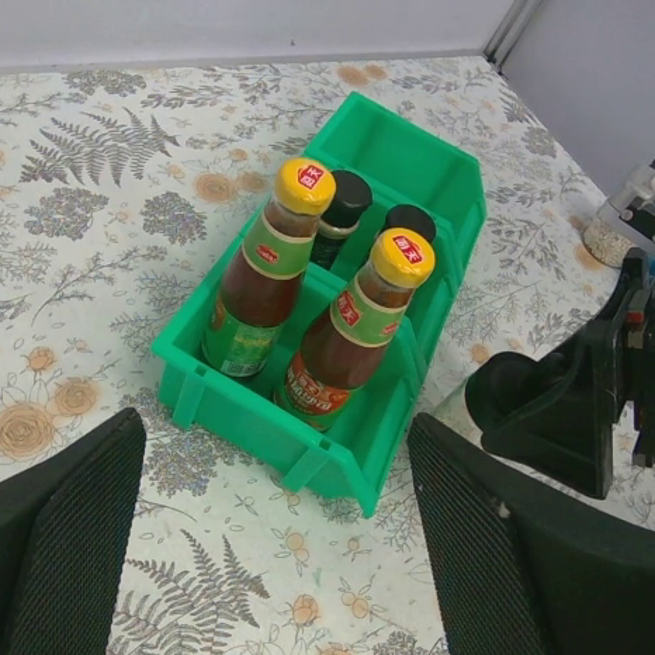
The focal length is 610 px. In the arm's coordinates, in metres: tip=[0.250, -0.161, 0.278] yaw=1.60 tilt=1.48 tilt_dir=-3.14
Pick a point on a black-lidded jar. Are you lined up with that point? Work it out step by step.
Black-lidded jar: pixel (352, 190)
Where the gripper would land if lowered straight down: (160, 619)
Error right in the image ≈ 0.099 m
Error up in the image ≈ 0.291 m
Image right, in the arm's axes = (cos(yaw), sin(yaw)) = (cos(1.60), sin(1.60)) = (-0.029, 1.000)
Image up, in the arm's axes = (-sin(yaw), cos(yaw)) = (-1.000, -0.029)
Move = error right × image right + error up × image up = 0.099 × (-0.029, 1.000) + 0.291 × (-1.000, -0.029) = (-0.294, 0.091) m
Goal = tip + move = (0.250, -0.161) + (-0.294, 0.091) = (-0.044, -0.070) m
Distance to move = √((-0.294)² + 0.091²) = 0.308 m
Lined up (within 0.02 m)? 0.308 ≥ 0.02, so no
